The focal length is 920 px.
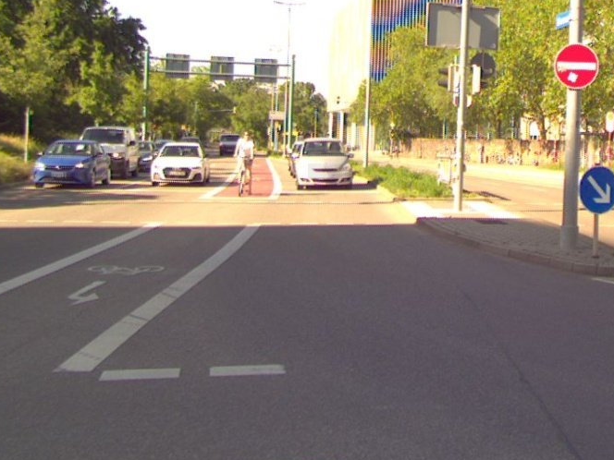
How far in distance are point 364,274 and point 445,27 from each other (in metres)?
10.9

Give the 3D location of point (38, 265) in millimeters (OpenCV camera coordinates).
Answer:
(-3177, 384, 11285)

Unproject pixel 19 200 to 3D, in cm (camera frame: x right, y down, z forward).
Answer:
(-667, -69, 2207)

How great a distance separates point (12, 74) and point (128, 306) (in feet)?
85.3

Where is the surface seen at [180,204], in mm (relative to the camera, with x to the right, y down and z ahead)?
(-2830, -568, 21165)

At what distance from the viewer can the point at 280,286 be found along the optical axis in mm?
9655

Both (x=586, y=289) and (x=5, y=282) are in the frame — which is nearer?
(x=586, y=289)

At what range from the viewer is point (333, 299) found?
8.80 metres

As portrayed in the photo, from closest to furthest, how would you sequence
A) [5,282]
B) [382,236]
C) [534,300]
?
[534,300], [5,282], [382,236]

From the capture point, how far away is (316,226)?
16183 mm

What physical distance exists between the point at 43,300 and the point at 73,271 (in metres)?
1.95

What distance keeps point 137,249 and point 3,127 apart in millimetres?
57086

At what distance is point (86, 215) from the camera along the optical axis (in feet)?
59.9

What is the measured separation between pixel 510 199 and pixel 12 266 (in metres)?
14.4

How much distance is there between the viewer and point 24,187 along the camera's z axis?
27.0 metres

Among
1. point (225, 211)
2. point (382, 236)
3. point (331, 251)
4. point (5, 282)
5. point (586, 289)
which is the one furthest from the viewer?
point (225, 211)

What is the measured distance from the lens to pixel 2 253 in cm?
1246

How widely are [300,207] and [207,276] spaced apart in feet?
33.8

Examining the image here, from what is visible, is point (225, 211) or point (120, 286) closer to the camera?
point (120, 286)

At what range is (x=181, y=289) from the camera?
31.1ft

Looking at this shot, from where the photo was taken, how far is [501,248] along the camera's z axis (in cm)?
1263

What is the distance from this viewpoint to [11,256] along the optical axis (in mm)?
12144

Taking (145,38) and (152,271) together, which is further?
(145,38)
